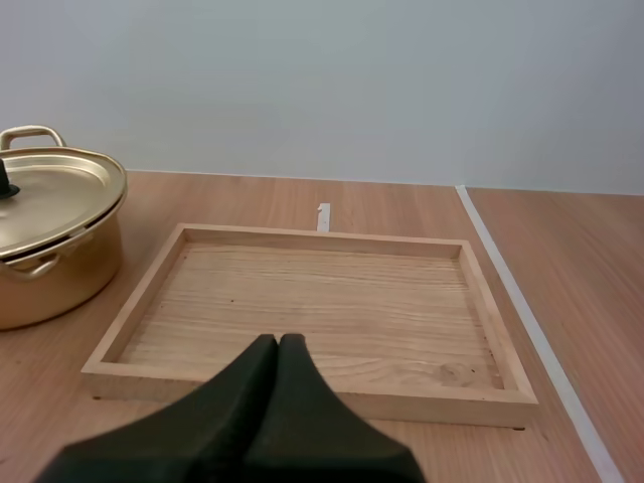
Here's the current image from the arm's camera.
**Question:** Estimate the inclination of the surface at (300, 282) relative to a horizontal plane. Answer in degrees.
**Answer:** 0 degrees

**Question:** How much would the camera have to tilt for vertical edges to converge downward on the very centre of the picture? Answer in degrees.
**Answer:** 54 degrees

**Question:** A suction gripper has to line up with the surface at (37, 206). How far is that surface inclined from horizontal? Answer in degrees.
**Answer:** 7 degrees

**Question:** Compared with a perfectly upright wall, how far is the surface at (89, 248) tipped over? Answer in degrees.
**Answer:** 15 degrees

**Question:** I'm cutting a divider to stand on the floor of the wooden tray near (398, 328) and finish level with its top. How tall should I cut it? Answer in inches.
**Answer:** 0.6 inches

